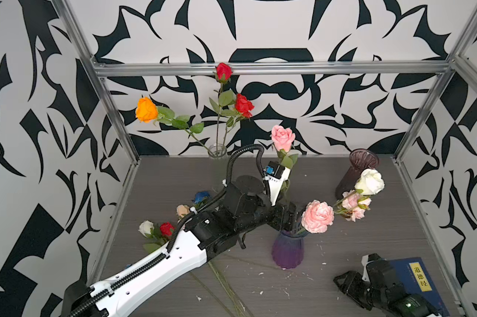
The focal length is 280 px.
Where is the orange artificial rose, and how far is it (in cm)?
(147, 109), 77.3 cm
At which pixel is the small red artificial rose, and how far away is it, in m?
(223, 73), 0.895 m
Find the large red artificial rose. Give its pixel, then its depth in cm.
(244, 106), 93.1 cm
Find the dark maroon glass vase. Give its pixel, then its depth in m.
(361, 160), 0.987 m
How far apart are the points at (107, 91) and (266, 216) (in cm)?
81.9
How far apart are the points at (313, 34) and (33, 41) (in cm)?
78.7
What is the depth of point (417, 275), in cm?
88.6
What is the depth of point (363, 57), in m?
0.954
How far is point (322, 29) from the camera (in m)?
0.879
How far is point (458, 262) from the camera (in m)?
0.924
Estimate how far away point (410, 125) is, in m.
1.169
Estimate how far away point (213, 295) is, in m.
0.863
